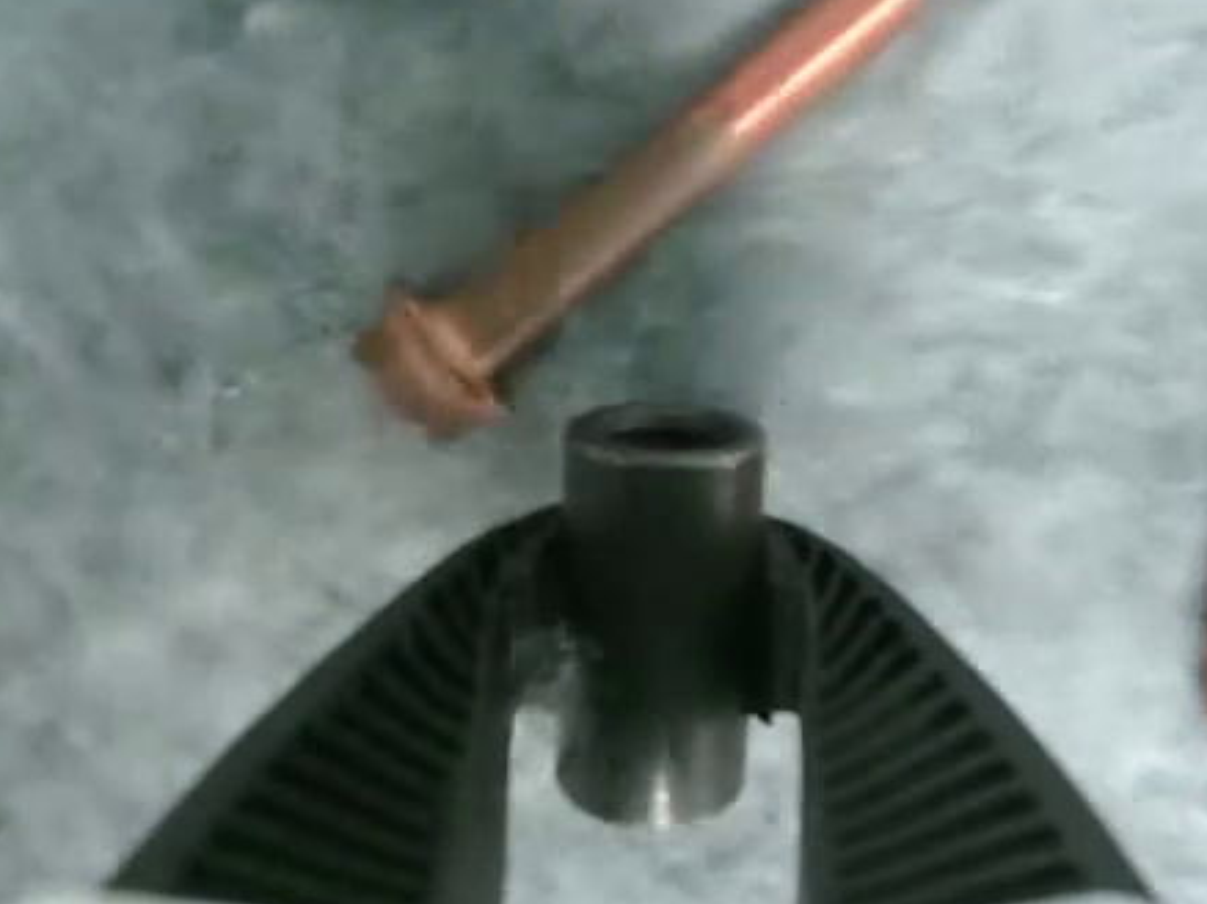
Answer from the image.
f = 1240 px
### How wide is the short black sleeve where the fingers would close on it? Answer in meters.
approx. 0.019m

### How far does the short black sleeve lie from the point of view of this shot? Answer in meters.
approx. 0.113m

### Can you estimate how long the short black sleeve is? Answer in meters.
approx. 0.039m

